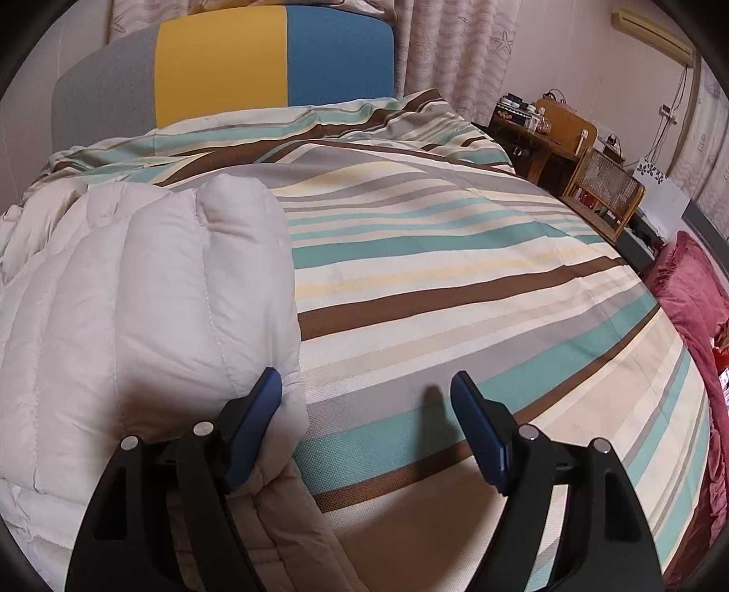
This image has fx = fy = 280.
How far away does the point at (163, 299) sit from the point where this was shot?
roughly 8.5 cm
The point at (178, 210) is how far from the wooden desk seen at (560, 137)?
roughly 190.5 cm
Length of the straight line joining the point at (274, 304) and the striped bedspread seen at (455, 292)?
roughly 11.3 cm
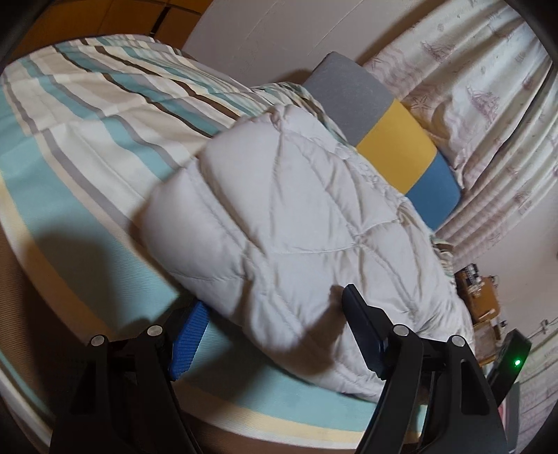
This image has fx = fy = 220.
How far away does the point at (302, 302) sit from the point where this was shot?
roughly 10.4 cm
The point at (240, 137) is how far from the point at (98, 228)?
roughly 10.5 cm
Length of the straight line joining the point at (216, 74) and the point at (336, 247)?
roughly 47.9 cm
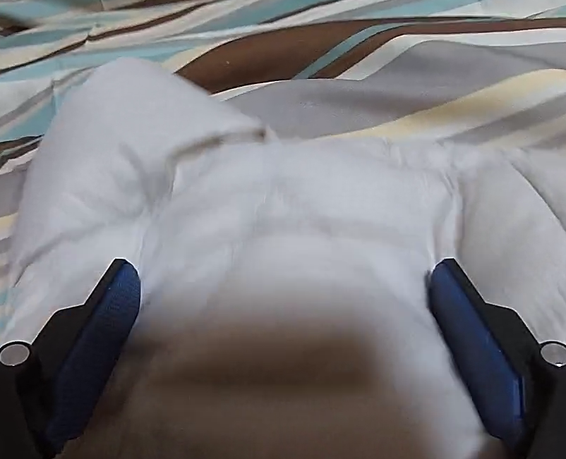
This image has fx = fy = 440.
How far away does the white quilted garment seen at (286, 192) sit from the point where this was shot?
roughly 12.4 cm
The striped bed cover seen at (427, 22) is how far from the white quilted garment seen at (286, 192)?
roughly 17.3 cm
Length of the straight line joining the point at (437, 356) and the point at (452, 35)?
roughly 19.5 cm
